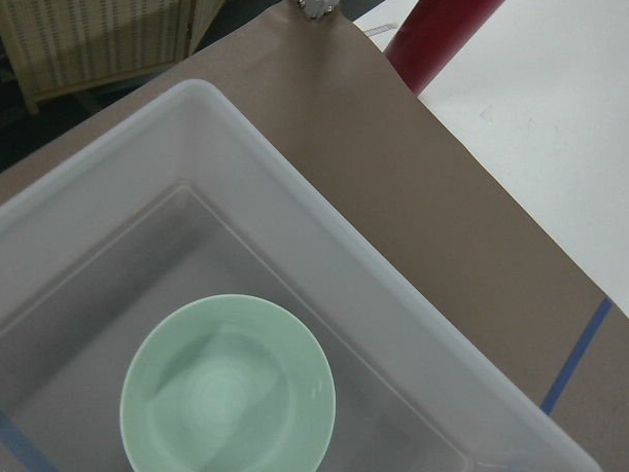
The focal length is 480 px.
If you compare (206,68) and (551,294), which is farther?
(551,294)

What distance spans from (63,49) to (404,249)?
0.99m

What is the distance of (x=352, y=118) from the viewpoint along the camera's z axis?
41.5 centimetres

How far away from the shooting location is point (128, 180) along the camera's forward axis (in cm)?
28.1

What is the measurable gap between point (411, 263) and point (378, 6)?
0.35 metres

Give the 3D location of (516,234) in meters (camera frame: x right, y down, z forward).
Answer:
(0.182, -0.001, 0.431)

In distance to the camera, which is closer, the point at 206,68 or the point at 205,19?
the point at 206,68

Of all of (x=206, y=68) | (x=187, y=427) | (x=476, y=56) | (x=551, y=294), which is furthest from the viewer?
(x=476, y=56)

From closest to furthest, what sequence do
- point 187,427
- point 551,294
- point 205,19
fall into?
point 187,427
point 551,294
point 205,19

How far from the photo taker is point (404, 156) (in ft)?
1.38

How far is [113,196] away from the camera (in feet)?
0.93

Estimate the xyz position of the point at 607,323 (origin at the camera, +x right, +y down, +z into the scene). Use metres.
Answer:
(0.265, 0.079, 0.431)

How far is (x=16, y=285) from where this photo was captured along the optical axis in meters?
0.27

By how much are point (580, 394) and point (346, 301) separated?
231mm

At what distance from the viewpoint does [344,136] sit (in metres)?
0.41

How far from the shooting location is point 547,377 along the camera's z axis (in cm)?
39.1

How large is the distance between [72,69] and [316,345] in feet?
3.61

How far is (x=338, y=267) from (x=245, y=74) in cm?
19.4

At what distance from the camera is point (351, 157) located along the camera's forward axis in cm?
40.1

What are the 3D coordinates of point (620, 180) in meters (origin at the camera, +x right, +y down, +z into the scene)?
(0.412, -0.075, 0.644)

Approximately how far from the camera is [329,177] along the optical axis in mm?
389

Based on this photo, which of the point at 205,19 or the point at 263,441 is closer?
the point at 263,441

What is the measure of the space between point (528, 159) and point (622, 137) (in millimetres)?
182
